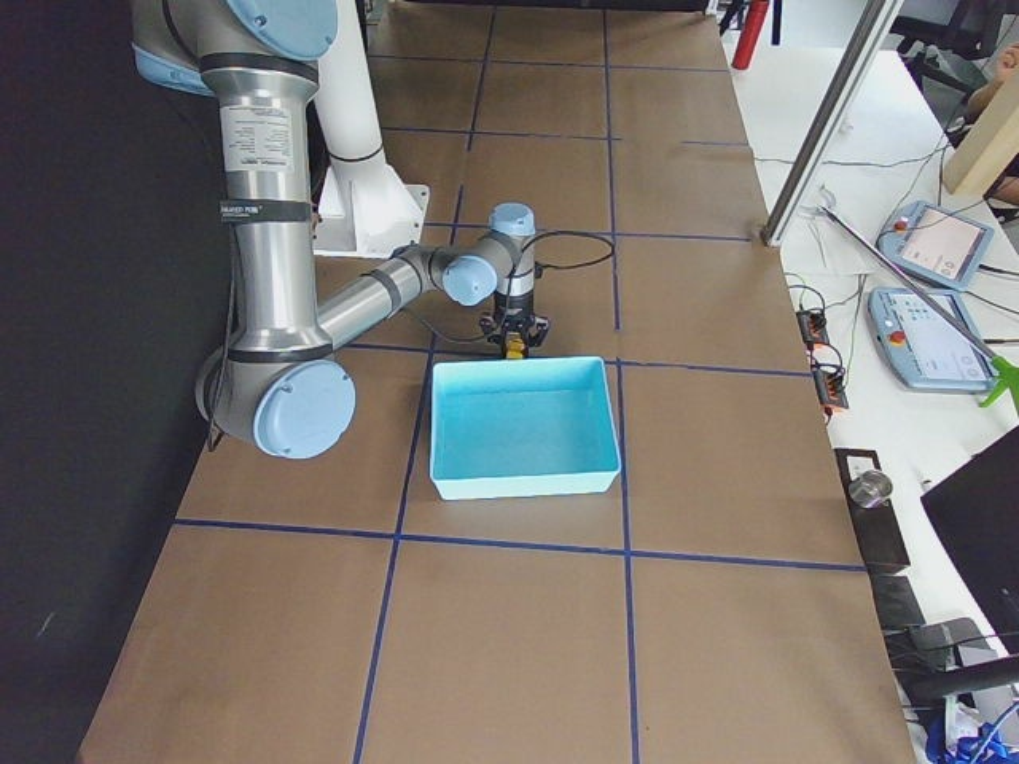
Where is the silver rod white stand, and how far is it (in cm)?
(1003, 374), 125.0 cm
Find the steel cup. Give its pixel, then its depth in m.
(870, 489), 1.086 m
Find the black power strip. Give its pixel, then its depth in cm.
(828, 381), 128.5 cm
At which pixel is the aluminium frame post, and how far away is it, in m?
(874, 24), 1.016 m
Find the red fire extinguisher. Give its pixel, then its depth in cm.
(742, 56), 209.5 cm
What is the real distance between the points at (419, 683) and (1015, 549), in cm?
88.0
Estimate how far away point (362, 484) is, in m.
1.08
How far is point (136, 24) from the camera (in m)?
0.64
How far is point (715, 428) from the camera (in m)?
1.15
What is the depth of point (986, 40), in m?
3.00
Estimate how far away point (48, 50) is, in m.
0.77
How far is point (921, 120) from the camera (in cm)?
194.3
